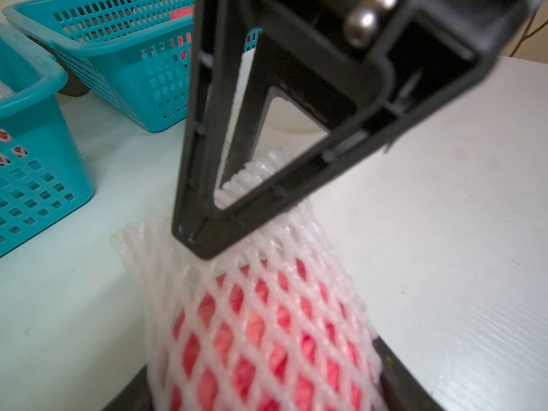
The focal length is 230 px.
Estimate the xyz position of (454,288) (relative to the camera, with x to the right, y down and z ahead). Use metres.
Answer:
(0.130, 0.056, 0.165)

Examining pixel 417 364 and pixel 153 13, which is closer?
pixel 417 364

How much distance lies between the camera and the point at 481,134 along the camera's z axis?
266 millimetres

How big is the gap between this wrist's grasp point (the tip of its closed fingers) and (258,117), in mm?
81

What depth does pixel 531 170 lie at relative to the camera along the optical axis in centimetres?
22.9

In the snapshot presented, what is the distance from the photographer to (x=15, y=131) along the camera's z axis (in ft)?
0.495

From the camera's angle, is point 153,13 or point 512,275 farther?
point 153,13

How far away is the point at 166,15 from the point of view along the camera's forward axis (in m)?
0.414

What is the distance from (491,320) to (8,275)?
35.9 cm

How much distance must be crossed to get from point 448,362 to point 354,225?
101 millimetres

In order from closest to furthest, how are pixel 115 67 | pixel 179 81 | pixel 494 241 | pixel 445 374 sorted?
pixel 445 374
pixel 494 241
pixel 115 67
pixel 179 81

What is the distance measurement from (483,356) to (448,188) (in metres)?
0.135

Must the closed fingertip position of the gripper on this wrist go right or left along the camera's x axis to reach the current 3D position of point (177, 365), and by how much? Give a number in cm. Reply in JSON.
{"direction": "left", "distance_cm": 2.7}

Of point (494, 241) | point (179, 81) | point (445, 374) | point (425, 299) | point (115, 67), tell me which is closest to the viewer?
point (445, 374)

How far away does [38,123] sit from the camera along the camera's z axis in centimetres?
15.8

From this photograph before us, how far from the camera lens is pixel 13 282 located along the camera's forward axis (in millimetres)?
181

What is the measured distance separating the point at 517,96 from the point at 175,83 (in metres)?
0.449

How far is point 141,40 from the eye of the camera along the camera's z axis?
202mm

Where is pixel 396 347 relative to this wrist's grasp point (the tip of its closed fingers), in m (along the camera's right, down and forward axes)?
(0.076, 0.034, 0.049)

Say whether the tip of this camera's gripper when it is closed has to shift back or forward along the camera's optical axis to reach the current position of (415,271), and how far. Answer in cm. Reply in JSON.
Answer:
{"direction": "forward", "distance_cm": 7.8}

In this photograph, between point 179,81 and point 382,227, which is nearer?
point 382,227

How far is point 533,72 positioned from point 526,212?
30.0cm

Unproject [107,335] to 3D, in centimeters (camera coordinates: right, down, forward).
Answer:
(-11.2, 8.2, 15.6)

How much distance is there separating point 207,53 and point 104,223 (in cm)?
21.5

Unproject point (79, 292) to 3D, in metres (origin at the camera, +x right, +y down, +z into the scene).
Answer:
(-0.146, 0.061, 0.174)

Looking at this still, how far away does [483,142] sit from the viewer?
0.257m

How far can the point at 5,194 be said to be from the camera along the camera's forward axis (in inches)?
6.60
